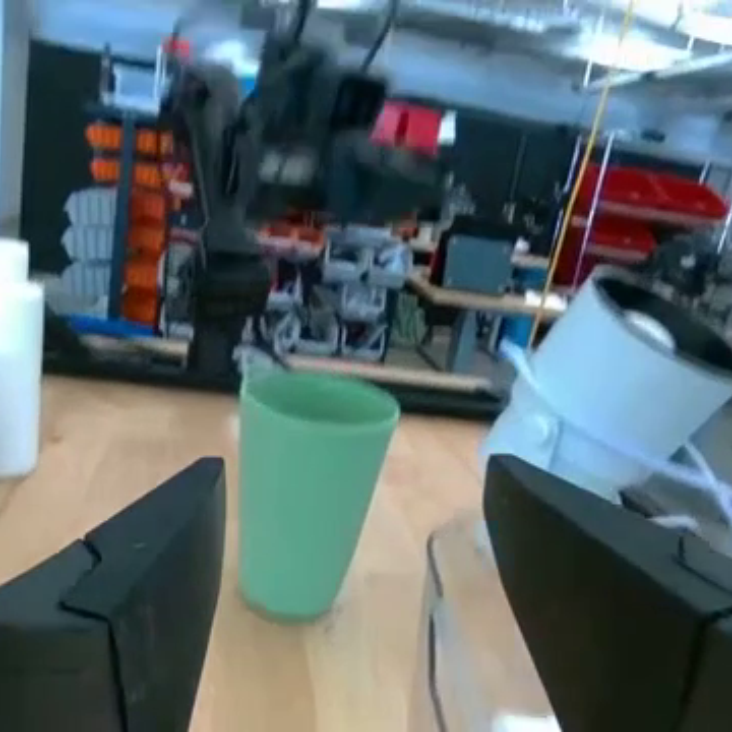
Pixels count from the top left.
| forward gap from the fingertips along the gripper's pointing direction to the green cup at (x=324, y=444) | 19.4 cm. |
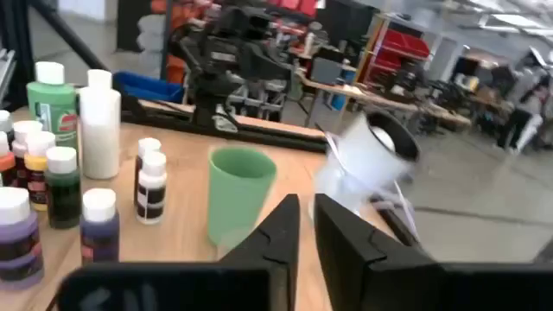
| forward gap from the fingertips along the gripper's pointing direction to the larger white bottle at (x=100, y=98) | 29.1 cm. |
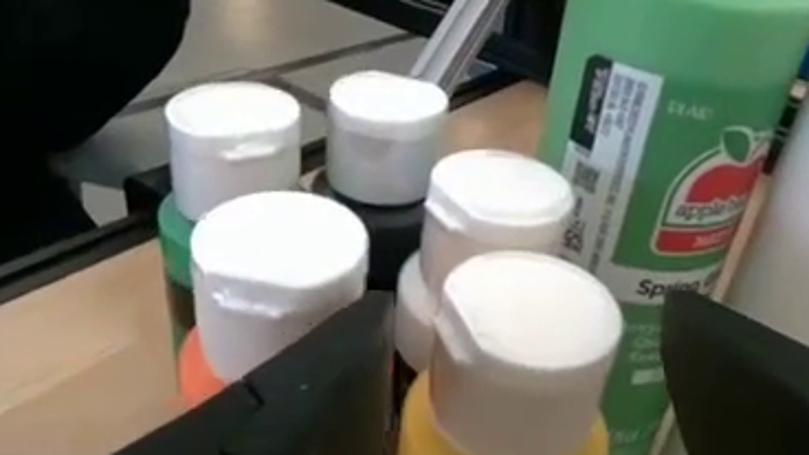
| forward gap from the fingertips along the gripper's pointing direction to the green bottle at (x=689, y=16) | 3.5 cm. |
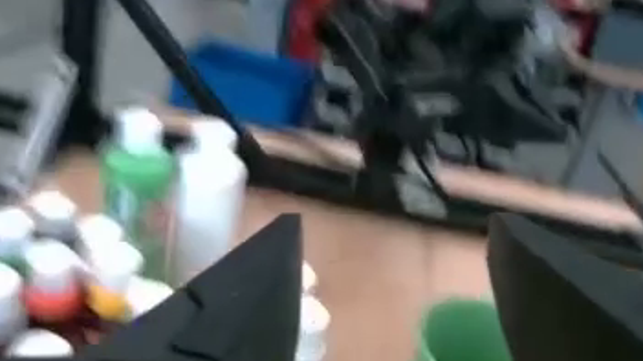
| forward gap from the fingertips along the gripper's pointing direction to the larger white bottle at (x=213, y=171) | 30.8 cm. |
